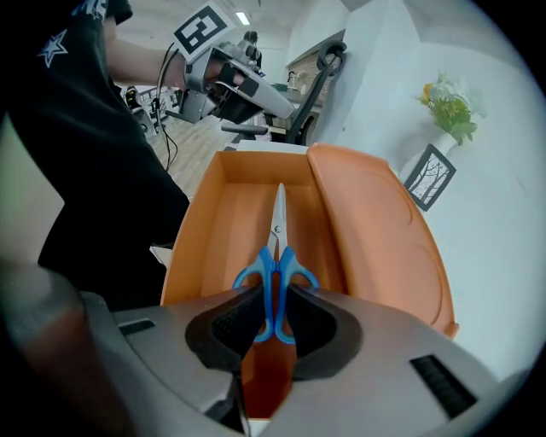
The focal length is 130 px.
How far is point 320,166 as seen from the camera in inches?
6.07

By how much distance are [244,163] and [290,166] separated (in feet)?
0.243

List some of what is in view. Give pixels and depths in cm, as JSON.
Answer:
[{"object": "scissors", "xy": [277, 217], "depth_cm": 13.0}, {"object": "open orange container", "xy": [212, 230], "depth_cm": 17.4}]

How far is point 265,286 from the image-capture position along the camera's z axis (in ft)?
0.334

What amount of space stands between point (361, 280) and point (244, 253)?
13.0 cm

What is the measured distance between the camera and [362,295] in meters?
0.084

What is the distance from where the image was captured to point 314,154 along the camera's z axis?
6.56 inches

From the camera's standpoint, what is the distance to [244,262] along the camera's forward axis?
154mm

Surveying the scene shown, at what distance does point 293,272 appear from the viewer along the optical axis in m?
0.104

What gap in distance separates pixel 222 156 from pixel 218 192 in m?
0.056

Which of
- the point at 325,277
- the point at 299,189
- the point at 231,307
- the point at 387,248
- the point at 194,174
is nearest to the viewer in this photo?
the point at 231,307

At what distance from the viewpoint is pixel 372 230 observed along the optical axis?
10.8 cm

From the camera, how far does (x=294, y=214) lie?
0.193 meters

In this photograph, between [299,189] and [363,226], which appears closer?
[363,226]

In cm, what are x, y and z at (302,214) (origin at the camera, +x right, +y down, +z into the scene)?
(4.5, -0.6, 19.4)

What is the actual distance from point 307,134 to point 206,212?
935 millimetres

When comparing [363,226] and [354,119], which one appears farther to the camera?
[354,119]

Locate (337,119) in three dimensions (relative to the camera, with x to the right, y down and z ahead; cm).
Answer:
(38.2, -59.0, 60.9)
